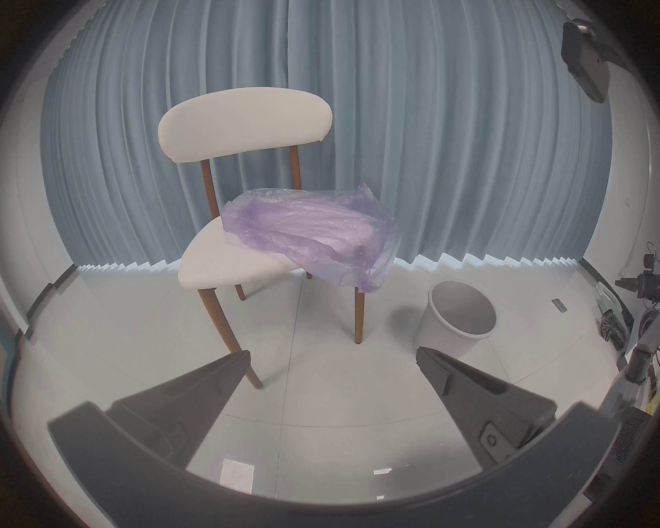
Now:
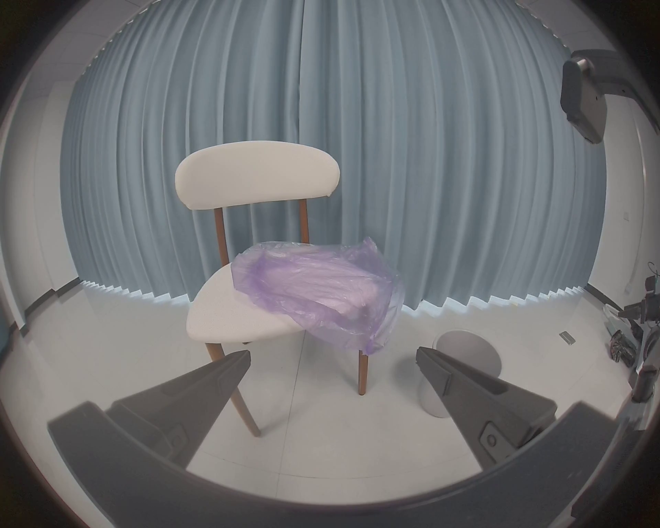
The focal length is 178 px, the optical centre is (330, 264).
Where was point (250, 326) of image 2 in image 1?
[242, 266]
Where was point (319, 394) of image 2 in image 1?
[317, 343]
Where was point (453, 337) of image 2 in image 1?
[448, 288]
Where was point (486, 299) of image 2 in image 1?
[481, 257]
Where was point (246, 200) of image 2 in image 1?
[234, 149]
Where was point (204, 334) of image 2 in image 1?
[196, 281]
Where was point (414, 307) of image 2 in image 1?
[409, 261]
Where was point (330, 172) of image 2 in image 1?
[323, 114]
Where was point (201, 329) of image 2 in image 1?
[193, 277]
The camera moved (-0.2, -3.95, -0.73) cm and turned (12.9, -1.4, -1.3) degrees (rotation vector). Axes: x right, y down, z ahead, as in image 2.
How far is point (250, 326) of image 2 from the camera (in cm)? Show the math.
In image 1: (242, 266)
Lens distortion: too large to triangulate
Depth by eye ≈ 25.9 cm
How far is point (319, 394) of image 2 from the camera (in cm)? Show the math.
In image 1: (317, 343)
Lens distortion: too large to triangulate
Depth by eye ≈ 53.5 cm
